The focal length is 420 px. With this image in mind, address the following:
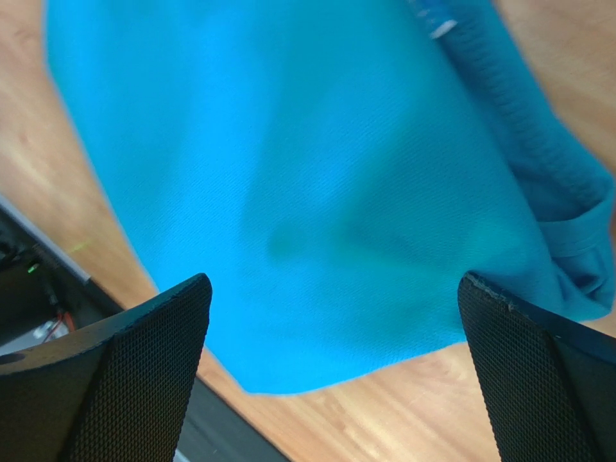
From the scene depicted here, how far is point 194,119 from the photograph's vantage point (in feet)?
0.563

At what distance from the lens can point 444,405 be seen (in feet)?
0.646

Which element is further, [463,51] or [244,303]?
[244,303]

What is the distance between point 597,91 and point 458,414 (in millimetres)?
153

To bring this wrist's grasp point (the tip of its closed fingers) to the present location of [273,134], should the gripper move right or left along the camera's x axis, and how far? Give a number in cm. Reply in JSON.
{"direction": "left", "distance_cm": 2.3}

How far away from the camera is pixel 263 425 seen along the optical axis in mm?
301

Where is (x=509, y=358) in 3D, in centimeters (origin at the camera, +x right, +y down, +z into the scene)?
(5.1, 3.2, 10.1)

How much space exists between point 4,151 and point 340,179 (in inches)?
13.40

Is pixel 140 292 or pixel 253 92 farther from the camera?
pixel 140 292

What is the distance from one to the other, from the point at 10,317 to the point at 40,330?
0.197 feet

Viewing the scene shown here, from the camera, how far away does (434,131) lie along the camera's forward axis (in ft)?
0.391

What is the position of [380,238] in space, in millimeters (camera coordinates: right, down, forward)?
(26, 3, 143)

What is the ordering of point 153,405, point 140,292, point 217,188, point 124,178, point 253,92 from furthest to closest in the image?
1. point 140,292
2. point 124,178
3. point 217,188
4. point 253,92
5. point 153,405

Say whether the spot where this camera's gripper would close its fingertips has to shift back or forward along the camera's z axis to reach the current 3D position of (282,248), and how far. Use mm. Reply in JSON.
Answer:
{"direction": "forward", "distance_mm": 19}

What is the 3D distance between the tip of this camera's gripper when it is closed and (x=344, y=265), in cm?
0.9

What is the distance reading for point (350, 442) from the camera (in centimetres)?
25.2

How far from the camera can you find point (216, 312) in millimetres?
209

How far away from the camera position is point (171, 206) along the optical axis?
19.7 cm

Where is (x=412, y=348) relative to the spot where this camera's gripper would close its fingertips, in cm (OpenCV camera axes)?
(3.1, 2.9, 1.0)

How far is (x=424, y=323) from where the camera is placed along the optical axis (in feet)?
0.499

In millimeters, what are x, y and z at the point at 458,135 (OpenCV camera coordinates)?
(44, -28, 117)

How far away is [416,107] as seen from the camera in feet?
0.388

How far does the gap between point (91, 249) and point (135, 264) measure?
2.24 inches

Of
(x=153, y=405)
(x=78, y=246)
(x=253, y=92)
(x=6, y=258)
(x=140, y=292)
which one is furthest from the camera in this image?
(x=6, y=258)

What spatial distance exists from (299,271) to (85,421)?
100 millimetres

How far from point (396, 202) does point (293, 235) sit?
4.6 centimetres

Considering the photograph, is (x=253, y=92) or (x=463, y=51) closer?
(x=463, y=51)
